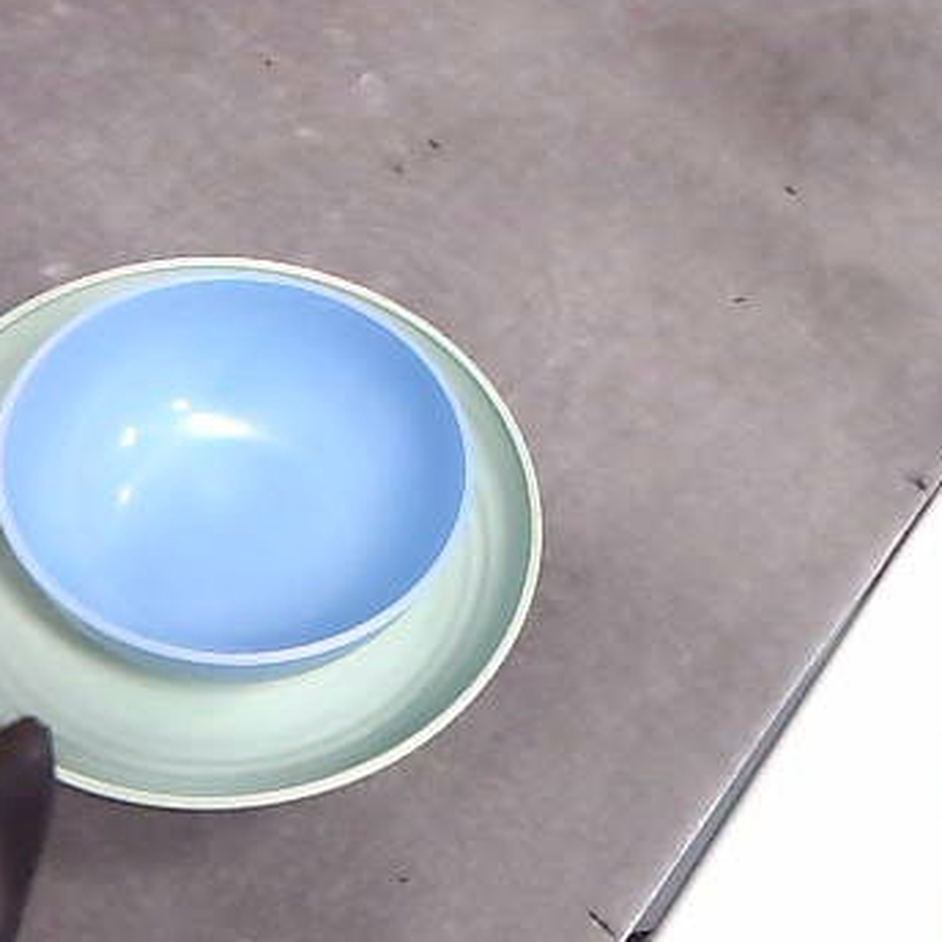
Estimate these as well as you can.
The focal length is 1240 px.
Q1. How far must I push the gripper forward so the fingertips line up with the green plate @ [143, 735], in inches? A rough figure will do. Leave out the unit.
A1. 8

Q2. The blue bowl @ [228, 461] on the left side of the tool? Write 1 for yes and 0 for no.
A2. 1

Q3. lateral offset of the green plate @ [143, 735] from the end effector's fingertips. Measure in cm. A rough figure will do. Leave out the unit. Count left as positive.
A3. 11

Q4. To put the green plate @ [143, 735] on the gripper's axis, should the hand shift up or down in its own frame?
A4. down

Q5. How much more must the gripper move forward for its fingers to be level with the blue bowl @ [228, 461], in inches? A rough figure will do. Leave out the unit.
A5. 11

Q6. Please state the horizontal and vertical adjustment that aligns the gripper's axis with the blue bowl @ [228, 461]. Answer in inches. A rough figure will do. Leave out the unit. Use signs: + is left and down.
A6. (4, 3)

